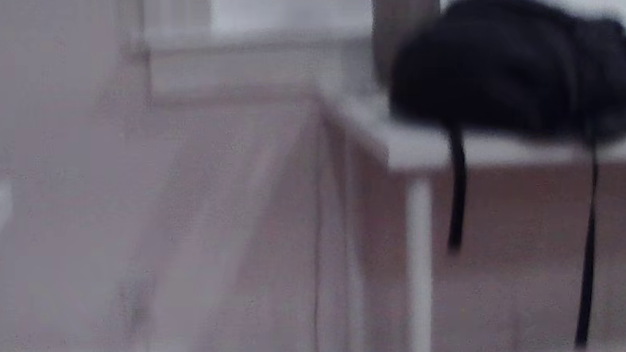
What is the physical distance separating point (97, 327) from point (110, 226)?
213 mm

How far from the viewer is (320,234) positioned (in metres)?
1.95

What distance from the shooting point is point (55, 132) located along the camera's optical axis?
1.83m

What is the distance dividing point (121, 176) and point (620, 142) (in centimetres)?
95.5

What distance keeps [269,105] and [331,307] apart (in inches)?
16.92

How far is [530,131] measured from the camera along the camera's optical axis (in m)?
1.45

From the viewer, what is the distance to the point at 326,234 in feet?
6.39

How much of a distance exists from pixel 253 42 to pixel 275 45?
1.63 inches

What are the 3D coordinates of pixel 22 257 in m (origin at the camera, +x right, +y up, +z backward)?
(-0.571, -0.160, -1.879)

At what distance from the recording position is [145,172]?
1.88 metres

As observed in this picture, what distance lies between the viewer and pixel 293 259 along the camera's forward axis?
195.1 centimetres

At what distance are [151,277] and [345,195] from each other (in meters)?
0.42

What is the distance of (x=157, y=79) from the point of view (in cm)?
183.6

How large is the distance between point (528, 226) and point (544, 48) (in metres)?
0.65

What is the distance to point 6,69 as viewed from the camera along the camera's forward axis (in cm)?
179.2

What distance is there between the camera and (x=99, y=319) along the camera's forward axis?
1925 mm

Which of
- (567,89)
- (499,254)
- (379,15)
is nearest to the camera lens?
(567,89)

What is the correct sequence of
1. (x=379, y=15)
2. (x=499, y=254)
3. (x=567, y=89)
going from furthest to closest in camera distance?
(x=499, y=254), (x=379, y=15), (x=567, y=89)

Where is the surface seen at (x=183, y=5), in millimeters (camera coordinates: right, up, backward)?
(-237, 319, -1799)

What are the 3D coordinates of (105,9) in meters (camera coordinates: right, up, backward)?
(-0.384, 0.317, -1.797)

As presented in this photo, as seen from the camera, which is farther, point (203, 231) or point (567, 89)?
point (203, 231)

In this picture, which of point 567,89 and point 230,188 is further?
point 230,188
